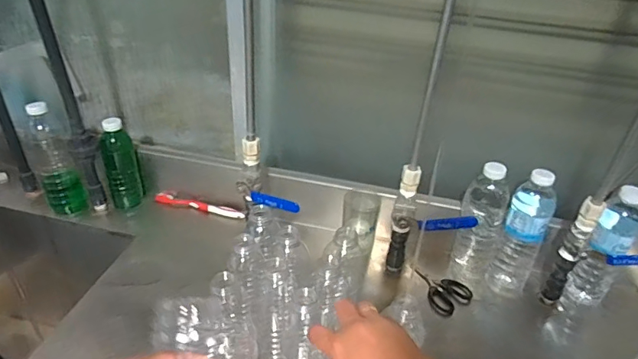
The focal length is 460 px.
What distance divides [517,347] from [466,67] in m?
0.54

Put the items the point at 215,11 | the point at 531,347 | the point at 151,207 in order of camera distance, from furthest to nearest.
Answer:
the point at 151,207
the point at 215,11
the point at 531,347

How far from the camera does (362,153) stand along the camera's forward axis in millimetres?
1032

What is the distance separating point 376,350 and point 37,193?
81.0cm

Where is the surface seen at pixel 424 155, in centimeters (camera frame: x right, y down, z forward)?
(23.1, -5.3, 101.0)

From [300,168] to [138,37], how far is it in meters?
0.41

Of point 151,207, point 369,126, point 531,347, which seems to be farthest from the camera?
point 369,126

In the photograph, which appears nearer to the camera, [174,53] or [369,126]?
[174,53]

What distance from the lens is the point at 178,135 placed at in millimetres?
1008

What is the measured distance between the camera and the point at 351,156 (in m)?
1.03

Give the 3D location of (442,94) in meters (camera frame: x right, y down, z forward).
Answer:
(0.259, -0.179, 0.969)

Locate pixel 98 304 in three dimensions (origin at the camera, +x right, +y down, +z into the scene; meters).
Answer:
(-0.330, 0.187, 0.693)

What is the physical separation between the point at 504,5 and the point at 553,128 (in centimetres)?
28.5

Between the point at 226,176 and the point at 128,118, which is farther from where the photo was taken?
the point at 128,118

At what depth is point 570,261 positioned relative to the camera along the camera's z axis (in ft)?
2.23

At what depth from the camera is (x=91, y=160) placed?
0.83 meters

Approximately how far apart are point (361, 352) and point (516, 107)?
2.413ft

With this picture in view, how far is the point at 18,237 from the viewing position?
3.062 feet

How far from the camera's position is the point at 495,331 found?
71.1 centimetres

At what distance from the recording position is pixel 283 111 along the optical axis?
0.90m

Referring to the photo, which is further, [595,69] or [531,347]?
[595,69]

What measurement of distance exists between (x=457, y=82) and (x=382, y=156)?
0.721 ft

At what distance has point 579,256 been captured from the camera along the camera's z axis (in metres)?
0.65
